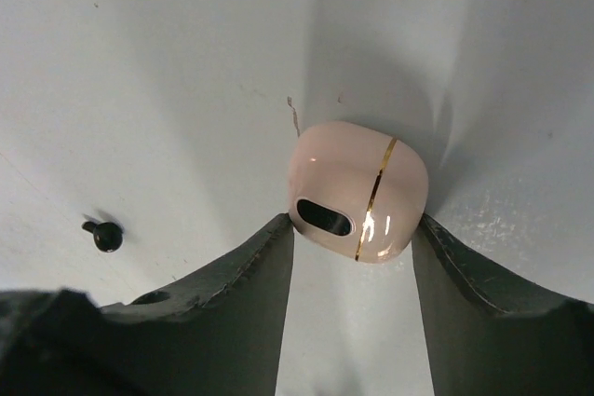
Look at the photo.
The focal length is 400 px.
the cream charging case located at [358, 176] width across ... 4.4 centimeters
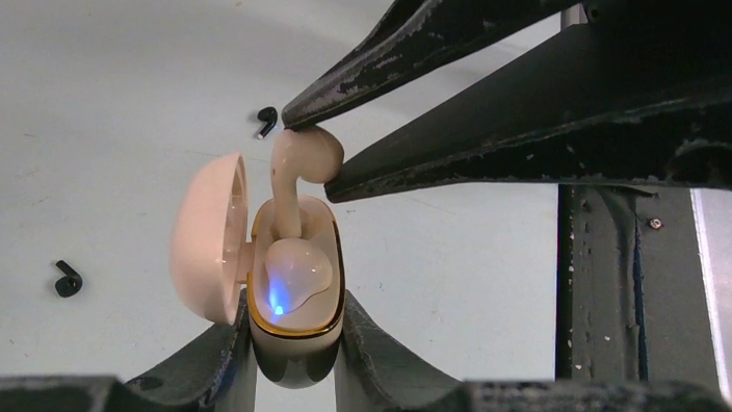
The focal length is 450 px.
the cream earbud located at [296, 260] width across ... 1.5 centimeters
